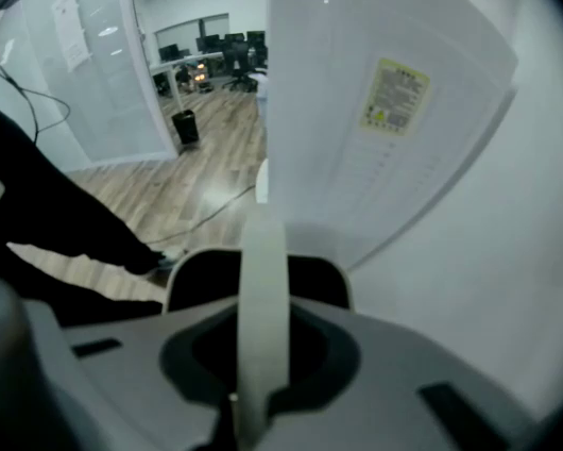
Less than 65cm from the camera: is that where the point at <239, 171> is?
No.

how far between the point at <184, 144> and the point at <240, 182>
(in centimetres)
86cm.

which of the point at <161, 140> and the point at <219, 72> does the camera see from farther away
The point at <219, 72>.

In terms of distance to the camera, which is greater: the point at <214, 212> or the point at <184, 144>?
The point at <184, 144>.

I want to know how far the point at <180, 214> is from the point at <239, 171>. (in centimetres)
50cm.

